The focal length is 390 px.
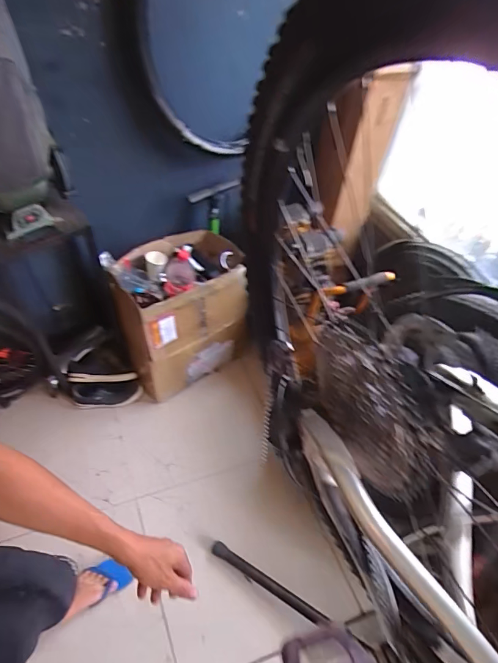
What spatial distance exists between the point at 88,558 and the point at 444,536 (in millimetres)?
1172

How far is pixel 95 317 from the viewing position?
5.201ft

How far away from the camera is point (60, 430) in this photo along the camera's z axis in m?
1.42

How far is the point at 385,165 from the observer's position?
1556 mm

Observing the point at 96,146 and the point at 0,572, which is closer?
the point at 0,572

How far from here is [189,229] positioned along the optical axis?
4.832ft

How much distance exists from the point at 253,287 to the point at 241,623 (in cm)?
120.1

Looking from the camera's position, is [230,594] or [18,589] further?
[230,594]

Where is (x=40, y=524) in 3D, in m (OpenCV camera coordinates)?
(-0.265, 0.245, 0.440)

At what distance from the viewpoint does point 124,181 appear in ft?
4.12

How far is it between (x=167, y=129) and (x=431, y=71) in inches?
29.03

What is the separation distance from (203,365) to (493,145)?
1186mm

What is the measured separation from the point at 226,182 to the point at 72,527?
1.19 m

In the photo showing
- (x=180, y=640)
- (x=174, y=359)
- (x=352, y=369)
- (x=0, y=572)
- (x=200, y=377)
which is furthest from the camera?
(x=200, y=377)

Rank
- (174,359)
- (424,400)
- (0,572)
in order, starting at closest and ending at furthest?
(424,400)
(0,572)
(174,359)

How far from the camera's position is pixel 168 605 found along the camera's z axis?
1083 millimetres

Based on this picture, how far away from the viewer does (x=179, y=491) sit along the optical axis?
1312mm

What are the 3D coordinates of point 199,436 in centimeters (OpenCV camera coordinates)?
(-19.9, 41.8, 148.4)

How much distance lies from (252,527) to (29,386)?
1.04 m

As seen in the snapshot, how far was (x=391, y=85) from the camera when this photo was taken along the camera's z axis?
125.4 centimetres

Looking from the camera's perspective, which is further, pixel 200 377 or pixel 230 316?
pixel 200 377

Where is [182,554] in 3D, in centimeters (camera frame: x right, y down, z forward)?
(-10.0, 33.5, 53.4)

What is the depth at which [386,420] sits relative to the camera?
0.38 metres
